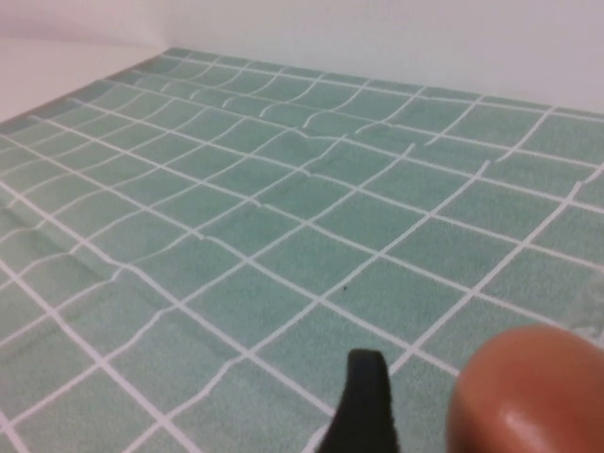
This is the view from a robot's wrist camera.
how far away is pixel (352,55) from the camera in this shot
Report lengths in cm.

44.1 centimeters.

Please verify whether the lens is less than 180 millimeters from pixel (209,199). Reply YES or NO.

NO.

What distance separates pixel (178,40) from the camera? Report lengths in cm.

60.0 centimeters.

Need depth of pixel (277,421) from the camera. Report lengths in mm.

193 millimeters.

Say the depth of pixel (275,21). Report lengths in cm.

48.5 centimeters.

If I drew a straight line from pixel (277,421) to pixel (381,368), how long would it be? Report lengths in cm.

10.0 centimeters.

